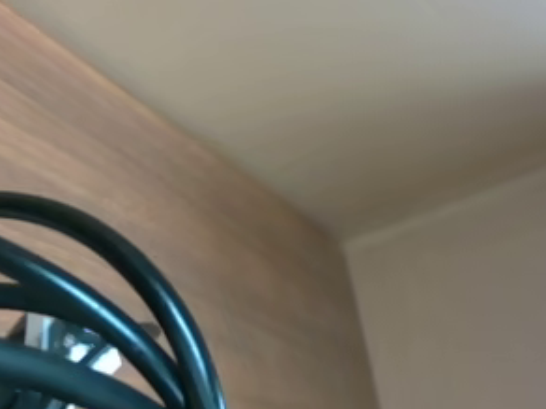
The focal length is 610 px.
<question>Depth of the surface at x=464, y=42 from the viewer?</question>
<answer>76 centimetres</answer>
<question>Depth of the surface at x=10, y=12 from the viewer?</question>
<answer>58 centimetres</answer>
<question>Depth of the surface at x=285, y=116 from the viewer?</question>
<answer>83 centimetres</answer>
